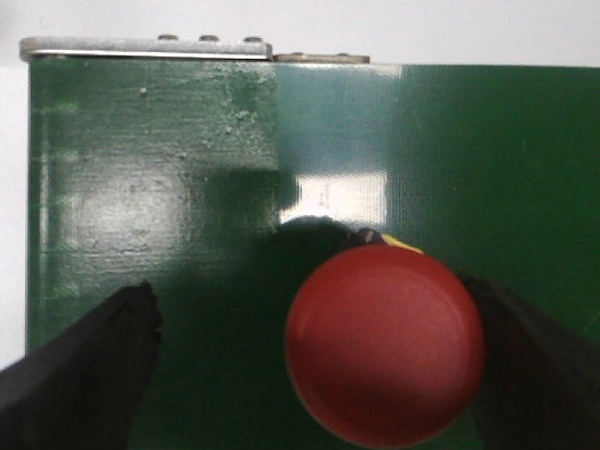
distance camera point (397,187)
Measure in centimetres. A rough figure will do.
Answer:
18 cm
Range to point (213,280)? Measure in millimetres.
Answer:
177 mm
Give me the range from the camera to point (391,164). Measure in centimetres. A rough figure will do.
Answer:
18 cm
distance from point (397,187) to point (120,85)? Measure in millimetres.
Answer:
97 mm
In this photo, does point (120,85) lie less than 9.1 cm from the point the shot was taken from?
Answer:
Nope
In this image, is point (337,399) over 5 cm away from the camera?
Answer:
Yep
